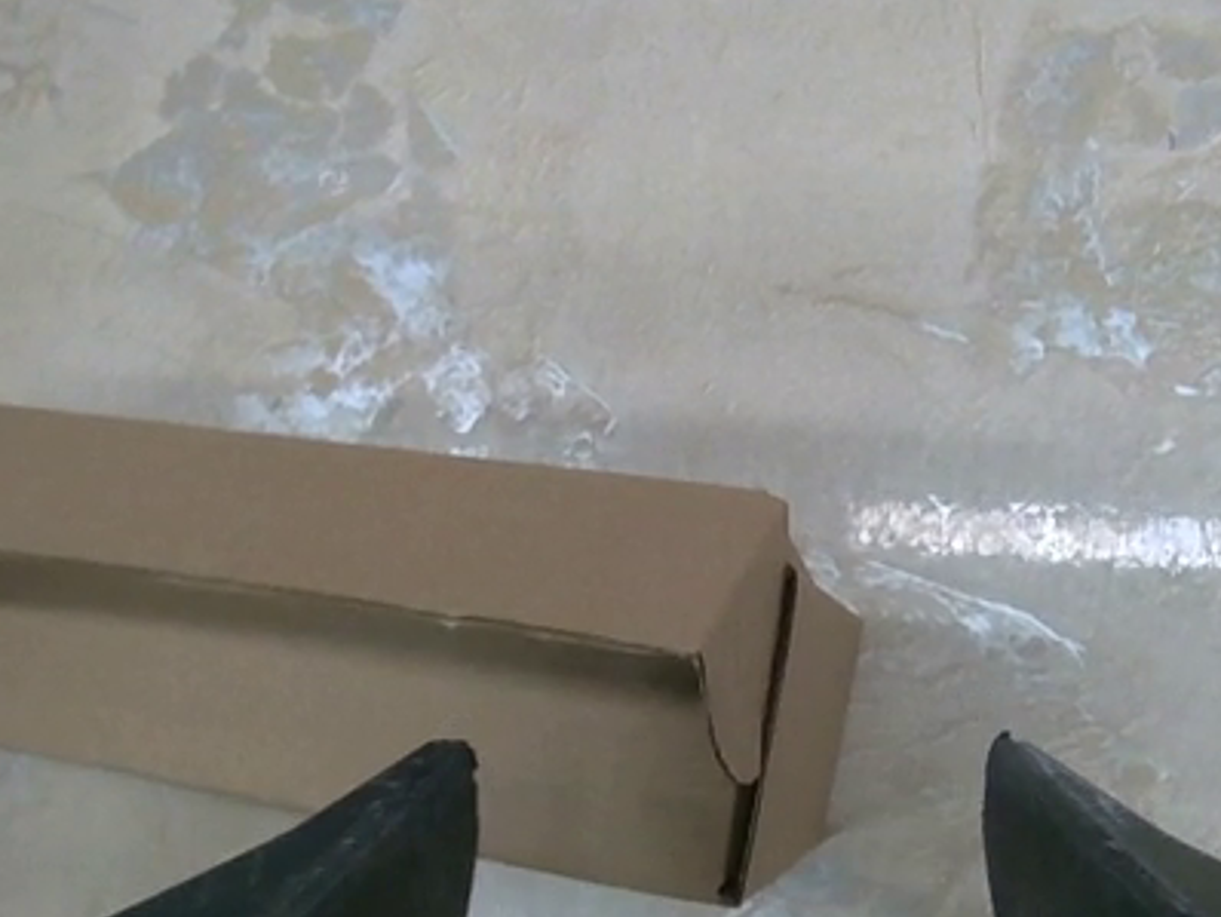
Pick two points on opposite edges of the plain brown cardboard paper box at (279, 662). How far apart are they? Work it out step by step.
Physical size ≈ 5.7 cm
Opposite edges: (262, 798), (307, 442)
Size in the image = sqrt((307 - 262)^2 + (798 - 442)^2) = 359 px
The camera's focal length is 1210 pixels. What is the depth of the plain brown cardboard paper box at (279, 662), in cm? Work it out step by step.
Depth = focal length * physical size / size in the image = 1210 * 5.7 / 359 = 19.2 cm
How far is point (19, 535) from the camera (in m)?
0.175
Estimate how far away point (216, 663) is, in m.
0.193
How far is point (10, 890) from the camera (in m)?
0.305
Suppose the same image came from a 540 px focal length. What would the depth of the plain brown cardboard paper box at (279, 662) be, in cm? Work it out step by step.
Depth = focal length * physical size / size in the image = 540 * 5.7 / 359 = 8.6 cm
